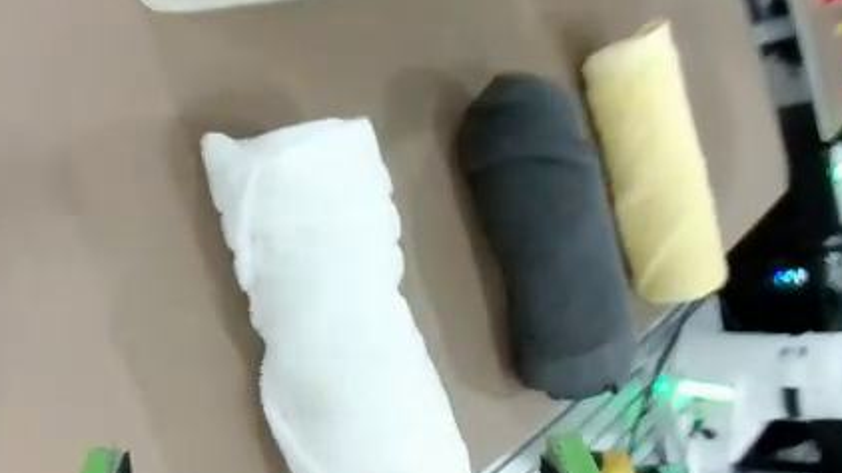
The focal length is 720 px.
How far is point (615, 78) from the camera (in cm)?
51.0
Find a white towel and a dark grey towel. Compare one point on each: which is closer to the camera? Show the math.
White towel: pixel (356, 406), depth: about 30.9 cm
Dark grey towel: pixel (529, 158), depth: about 40.2 cm
Comparison: 30.9 < 40.2
Answer: white towel
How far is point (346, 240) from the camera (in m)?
0.30
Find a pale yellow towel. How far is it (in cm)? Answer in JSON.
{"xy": [661, 196], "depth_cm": 51.7}
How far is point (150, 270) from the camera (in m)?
0.32
